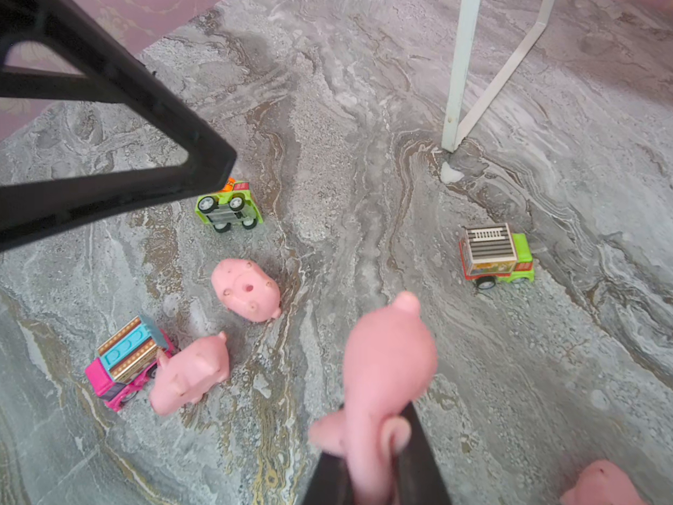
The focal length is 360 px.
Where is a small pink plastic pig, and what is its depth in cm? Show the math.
Location: (196, 369)
Opposite edges: (182, 350), (197, 401)
Apparent span = √((197 - 182)² + (401 - 350)²) = 53 px
Actual span ≈ 3.2 cm
Distance = focal length · actual span / apparent span = 360 · 3.2 / 53 = 21.7 cm
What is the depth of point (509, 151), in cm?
31.6
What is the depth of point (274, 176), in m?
0.319
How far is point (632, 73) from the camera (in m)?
0.354
